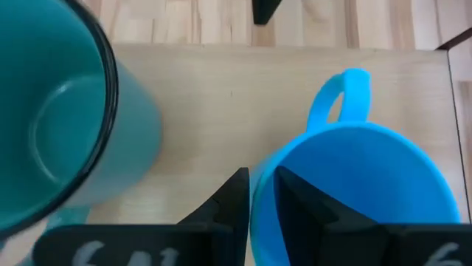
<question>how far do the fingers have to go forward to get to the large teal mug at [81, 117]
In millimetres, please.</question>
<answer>91 mm</answer>
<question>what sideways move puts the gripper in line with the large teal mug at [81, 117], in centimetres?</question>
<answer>left by 13.9 cm</answer>
